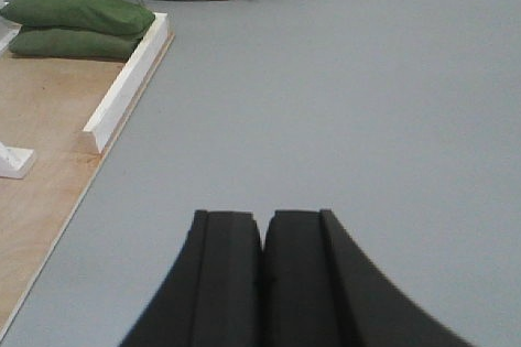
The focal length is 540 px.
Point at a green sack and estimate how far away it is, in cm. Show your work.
Location: (49, 7)
Endpoints: (8, 3), (154, 18)
Size in the image = √((154 − 8)² + (18 − 3)²) = 147 px
Physical size ≈ 47.1 cm
Depth = focal length × physical size / size in the image = 540 × 47.1 / 147 = 173.0 cm
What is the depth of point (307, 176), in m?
1.40
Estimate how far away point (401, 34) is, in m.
1.97
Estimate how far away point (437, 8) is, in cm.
212.6
